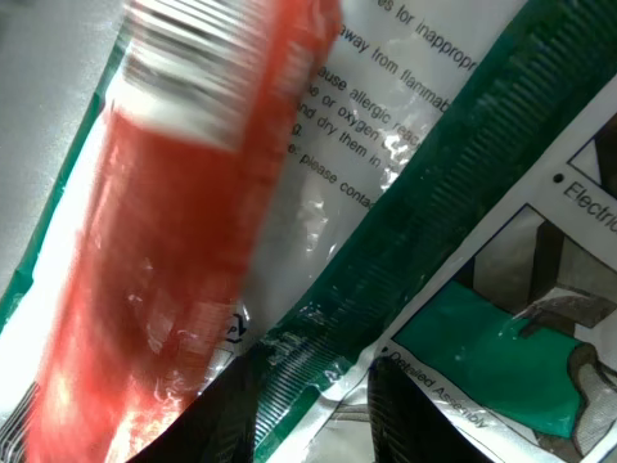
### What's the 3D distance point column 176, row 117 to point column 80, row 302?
45 mm

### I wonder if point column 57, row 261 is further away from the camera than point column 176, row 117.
yes

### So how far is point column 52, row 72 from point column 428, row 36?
66 mm

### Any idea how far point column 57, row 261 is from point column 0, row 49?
43 mm

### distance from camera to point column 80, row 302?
85 mm

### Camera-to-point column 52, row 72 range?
75 mm

